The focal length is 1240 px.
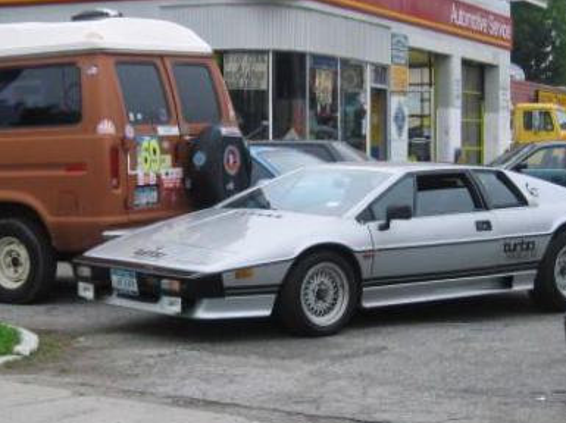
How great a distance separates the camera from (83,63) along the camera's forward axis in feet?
34.5

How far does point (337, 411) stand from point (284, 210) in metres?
3.18

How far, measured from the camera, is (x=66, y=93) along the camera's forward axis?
1060 centimetres

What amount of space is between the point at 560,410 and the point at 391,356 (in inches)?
73.9

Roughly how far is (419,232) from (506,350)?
1421mm

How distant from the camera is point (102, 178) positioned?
10.4 meters

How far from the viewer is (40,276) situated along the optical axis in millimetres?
10808

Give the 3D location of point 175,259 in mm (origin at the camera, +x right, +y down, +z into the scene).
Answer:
(-789, 352, 9089)

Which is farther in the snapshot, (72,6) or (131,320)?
(72,6)

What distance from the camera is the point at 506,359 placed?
27.7 feet

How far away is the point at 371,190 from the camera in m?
9.88

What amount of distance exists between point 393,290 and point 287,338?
994 millimetres

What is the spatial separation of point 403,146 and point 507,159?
26.9ft

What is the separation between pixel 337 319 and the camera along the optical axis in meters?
9.37

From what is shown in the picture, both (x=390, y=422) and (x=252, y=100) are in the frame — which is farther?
(x=252, y=100)

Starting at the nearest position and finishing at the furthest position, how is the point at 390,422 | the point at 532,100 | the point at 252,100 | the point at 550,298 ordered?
1. the point at 390,422
2. the point at 550,298
3. the point at 252,100
4. the point at 532,100

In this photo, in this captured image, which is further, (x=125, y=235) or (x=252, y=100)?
(x=252, y=100)

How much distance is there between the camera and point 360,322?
1011cm

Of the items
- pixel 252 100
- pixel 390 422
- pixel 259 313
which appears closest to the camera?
pixel 390 422

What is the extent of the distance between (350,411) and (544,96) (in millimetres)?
38911

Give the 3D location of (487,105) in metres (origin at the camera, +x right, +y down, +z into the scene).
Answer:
(5.58, -2.91, 33.73)

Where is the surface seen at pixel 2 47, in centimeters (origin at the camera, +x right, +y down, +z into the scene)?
(-249, -145, 1099)

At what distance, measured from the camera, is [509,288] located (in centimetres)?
1041
